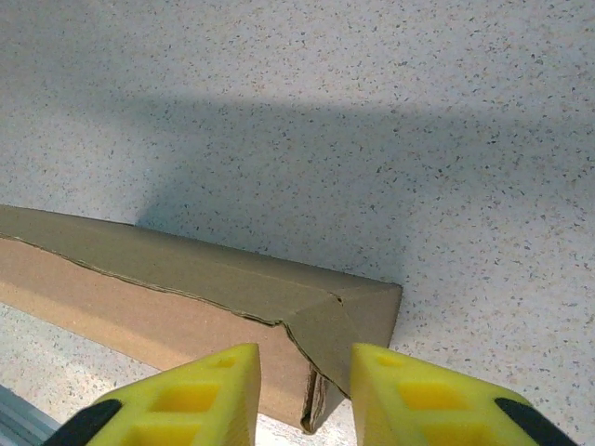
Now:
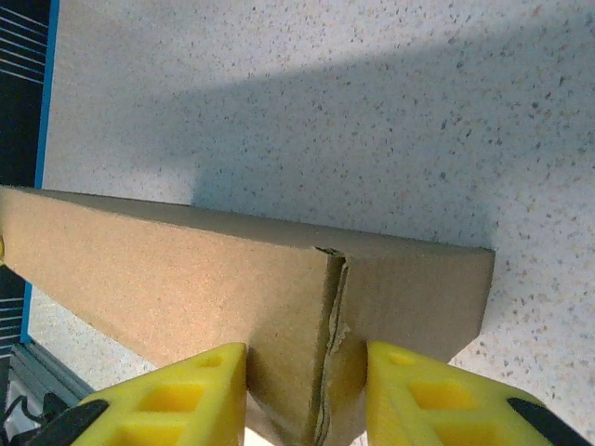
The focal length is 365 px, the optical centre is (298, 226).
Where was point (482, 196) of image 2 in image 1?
[397, 226]
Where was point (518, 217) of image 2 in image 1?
[419, 245]
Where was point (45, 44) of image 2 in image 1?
out of view
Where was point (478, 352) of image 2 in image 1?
hidden
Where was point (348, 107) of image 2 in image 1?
[307, 139]
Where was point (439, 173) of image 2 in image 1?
[369, 205]
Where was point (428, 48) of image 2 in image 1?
[375, 112]
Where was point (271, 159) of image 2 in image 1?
[232, 166]
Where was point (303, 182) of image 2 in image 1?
[259, 192]
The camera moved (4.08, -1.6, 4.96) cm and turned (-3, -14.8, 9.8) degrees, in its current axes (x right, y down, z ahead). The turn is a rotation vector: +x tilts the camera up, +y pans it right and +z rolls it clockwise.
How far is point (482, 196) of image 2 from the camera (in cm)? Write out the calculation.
In image 1: (397, 226)
Lens distortion: small
With the camera's turn undone = (397, 226) rotated by (3, 14.8, -9.8) degrees = (505, 178)
Parallax in x = 505 - 482 = 23 px
Pixels from centre = 505 - 298 = 207 px
Depth = (focal length · move right - pixels from centre · move ahead) / parallax = (365 · 4.08 - 207 · 4.96) / 23 = (1489.2 - 1026.72) / 23 = 462.48 / 23 = 20.1 cm
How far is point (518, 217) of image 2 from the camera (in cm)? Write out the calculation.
In image 1: (419, 245)
Lens distortion: small
With the camera's turn undone = (419, 245) rotated by (3, 14.8, -9.8) degrees = (536, 195)
Parallax in y = 195 - 217 = -22 px
Pixels from centre = 195 - 226 = -31 px
Depth = (focal length · move down - pixels from centre · move ahead) / parallax = (365 · (-1.6) - (-31) · 4.96) / (-22) = (-584 - (-153.76)) / (-22) = -430.24 / (-22) = 19.6 cm
